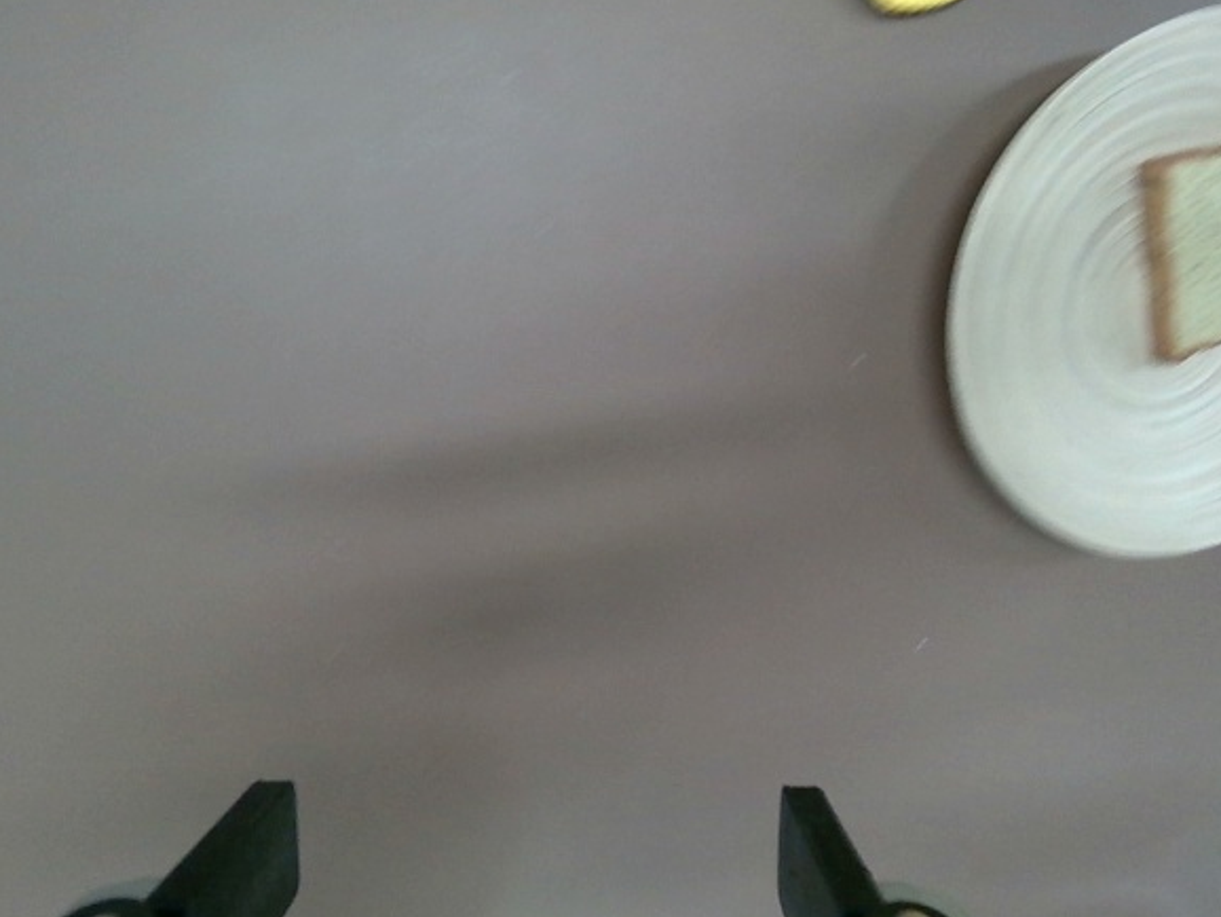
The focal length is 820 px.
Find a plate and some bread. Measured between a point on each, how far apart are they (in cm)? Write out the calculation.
Plate: at (1095, 315), depth ≈ 48.0 cm
Bread: at (1211, 241), depth ≈ 47.8 cm
Offset in the image plane ≈ 8.0 cm
Depth offset = 48.0 - 47.8 = 0.2 cm
Straight-line distance = √(offset in the image plane² + depth offset²) = √(8.0² + 0.2²) = 8.0 cm
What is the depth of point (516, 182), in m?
0.421
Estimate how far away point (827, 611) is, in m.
0.513
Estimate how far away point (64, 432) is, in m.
0.420
